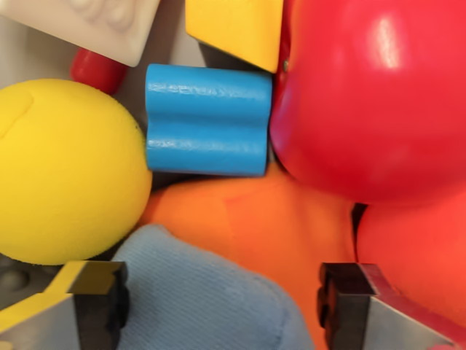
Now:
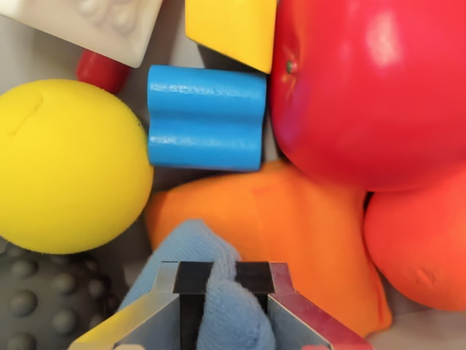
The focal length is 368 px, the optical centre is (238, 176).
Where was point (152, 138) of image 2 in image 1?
[150, 142]
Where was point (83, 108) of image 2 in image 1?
[76, 109]
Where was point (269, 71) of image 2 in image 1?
[274, 70]
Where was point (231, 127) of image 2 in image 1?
[234, 130]
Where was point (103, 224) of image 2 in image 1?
[98, 234]
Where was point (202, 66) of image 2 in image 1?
[203, 65]
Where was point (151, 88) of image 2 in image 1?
[149, 88]
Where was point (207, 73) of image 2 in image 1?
[209, 72]
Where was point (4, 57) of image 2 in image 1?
out of view
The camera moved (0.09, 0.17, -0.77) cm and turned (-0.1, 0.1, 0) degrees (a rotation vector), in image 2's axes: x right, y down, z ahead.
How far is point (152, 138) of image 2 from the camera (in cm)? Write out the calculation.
In image 1: (150, 142)
Lens distortion: small
Without the rotation = (150, 142) rotated by (0.1, -0.1, 0) degrees = (149, 141)
Parallax in x = 149 - 152 = -3 px, too small to triangulate
Estimated depth: about 13.2 cm
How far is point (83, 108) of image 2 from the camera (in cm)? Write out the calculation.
In image 1: (76, 109)
Lens distortion: small
Without the rotation = (76, 109) rotated by (0.1, -0.1, 0) degrees = (75, 108)
Parallax in x = 75 - 83 = -8 px, too small to triangulate
Estimated depth: about 11.9 cm
